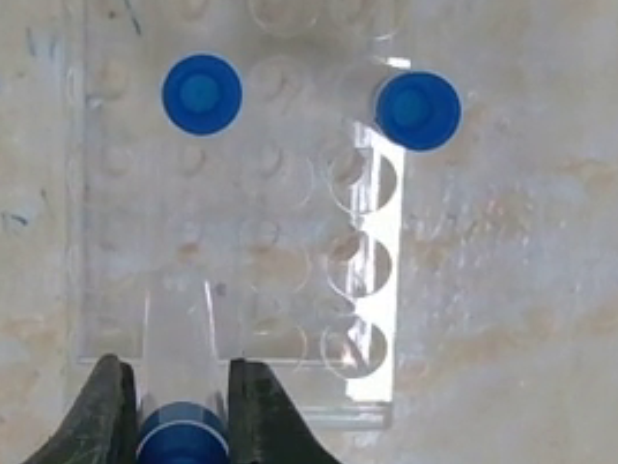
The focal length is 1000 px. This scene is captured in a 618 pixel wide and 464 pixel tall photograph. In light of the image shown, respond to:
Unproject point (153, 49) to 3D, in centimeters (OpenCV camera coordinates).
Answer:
(-3.8, -4.4, 23.9)

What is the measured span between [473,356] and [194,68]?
0.455 feet

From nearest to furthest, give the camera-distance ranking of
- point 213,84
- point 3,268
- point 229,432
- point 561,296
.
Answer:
1. point 229,432
2. point 213,84
3. point 3,268
4. point 561,296

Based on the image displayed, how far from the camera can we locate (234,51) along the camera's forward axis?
9.52 inches

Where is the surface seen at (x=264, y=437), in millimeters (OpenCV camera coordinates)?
(-5, 22, 107)

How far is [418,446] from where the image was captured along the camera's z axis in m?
0.271

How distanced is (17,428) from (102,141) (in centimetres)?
7.8

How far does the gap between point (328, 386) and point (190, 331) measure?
0.041 meters

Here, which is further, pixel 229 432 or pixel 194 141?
pixel 194 141

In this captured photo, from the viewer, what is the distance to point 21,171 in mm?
240

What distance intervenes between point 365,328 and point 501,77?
7.2 centimetres

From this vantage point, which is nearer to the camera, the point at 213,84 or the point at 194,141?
the point at 213,84

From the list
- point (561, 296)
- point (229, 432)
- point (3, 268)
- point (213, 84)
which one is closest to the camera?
point (229, 432)

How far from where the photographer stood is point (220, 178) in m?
0.248

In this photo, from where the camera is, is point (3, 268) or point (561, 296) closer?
point (3, 268)

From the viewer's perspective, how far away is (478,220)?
26.0 centimetres

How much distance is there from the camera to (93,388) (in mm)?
124

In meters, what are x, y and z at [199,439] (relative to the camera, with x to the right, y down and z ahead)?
(-0.014, 0.025, 0.120)

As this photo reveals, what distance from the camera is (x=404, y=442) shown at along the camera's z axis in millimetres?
270

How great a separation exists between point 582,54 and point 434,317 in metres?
0.076

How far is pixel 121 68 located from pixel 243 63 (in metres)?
0.030

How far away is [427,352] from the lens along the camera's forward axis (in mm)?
266

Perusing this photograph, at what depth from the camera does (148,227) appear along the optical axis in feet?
0.813
